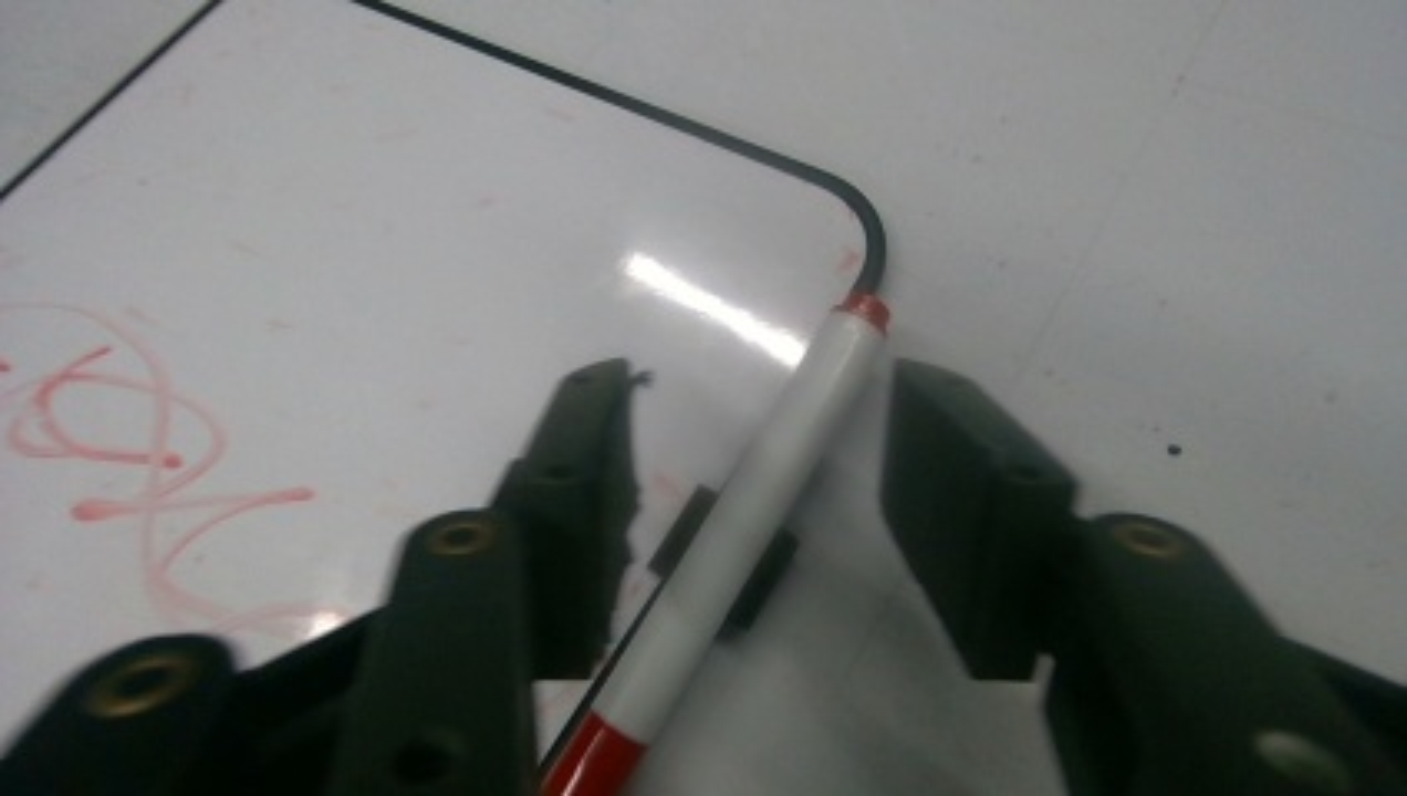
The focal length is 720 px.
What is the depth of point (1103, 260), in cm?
13.1
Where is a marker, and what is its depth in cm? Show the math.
Location: (748, 532)
Edge pixels: (694, 535), (753, 573)
Span in pixels = √((753 - 694)² + (573 - 535)²) = 70 px
Actual span ≈ 1.1 cm
Depth = focal length × actual span / span in pixels = 720 × 1.1 / 70 = 11.3 cm
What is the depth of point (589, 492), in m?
0.073
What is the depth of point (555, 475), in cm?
7.4
